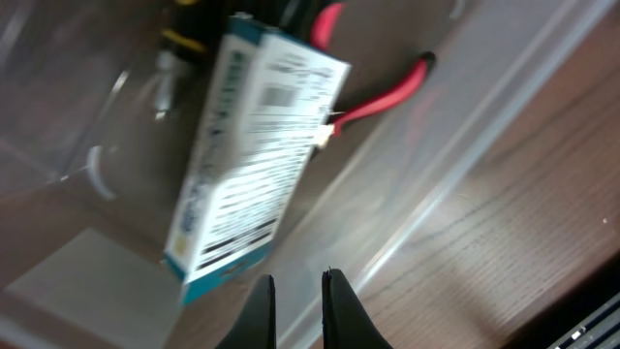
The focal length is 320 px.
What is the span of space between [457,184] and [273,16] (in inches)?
7.07

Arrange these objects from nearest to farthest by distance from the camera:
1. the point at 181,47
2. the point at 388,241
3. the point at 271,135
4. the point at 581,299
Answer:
the point at 271,135
the point at 181,47
the point at 388,241
the point at 581,299

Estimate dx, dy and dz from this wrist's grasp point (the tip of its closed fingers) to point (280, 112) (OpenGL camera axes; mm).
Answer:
(-14, 63, -56)

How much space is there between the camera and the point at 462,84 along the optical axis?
0.224 meters

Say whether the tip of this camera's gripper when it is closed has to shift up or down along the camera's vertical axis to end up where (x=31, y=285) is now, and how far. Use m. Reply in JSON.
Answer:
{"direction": "down", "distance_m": 0.022}

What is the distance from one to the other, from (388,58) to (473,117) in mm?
78

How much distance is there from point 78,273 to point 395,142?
21.9 cm

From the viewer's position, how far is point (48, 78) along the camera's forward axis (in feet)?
0.674

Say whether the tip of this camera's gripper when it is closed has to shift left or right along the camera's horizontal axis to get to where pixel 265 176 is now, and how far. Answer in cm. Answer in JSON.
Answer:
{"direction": "left", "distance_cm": 2.4}

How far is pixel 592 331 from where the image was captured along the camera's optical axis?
0.265 m

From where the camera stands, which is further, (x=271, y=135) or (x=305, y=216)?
(x=305, y=216)

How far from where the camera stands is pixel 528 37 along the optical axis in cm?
21.8

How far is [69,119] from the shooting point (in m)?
0.213

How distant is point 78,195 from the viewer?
0.746ft

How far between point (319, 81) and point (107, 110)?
15.1cm

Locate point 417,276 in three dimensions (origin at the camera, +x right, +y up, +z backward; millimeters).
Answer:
(89, -86, -264)

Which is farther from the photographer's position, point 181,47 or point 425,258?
point 425,258

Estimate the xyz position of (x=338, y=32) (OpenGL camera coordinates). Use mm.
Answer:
(18, 95, -209)

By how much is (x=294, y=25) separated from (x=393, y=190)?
13.6cm

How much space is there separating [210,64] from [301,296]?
17.8 cm

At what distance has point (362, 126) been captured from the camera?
0.227 metres

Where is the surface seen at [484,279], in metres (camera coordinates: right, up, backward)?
(0.149, -0.090, -0.269)

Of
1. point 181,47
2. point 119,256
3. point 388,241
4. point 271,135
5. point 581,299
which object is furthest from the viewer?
point 581,299

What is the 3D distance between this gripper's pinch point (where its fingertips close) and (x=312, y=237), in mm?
154

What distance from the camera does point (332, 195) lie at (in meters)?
0.240

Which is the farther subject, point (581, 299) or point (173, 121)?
point (581, 299)

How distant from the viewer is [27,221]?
183 millimetres
